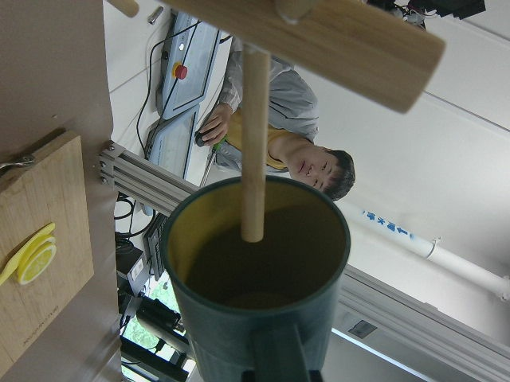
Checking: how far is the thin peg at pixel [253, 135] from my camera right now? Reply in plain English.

The range from the camera to the thin peg at pixel [253, 135] is 14.2 cm.

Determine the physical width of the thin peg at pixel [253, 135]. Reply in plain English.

Side to side, the width of the thin peg at pixel [253, 135] is about 1.0 cm.

